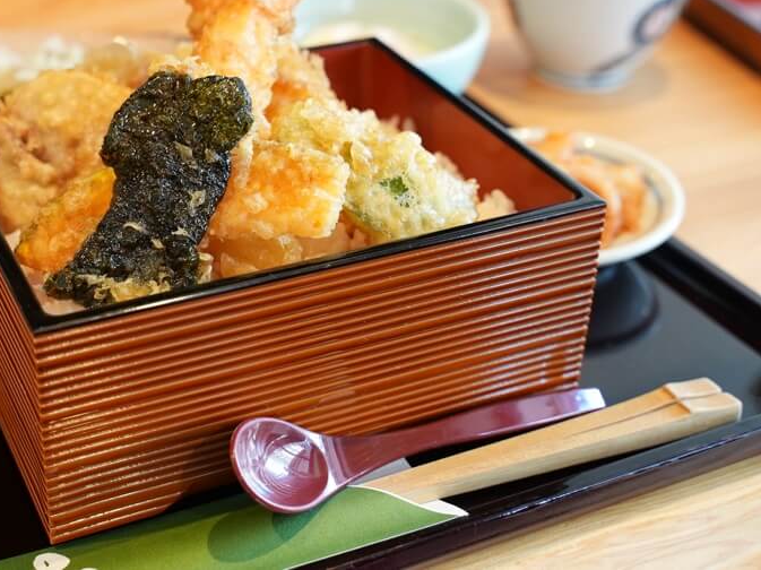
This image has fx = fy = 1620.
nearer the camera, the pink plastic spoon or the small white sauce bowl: pink plastic spoon
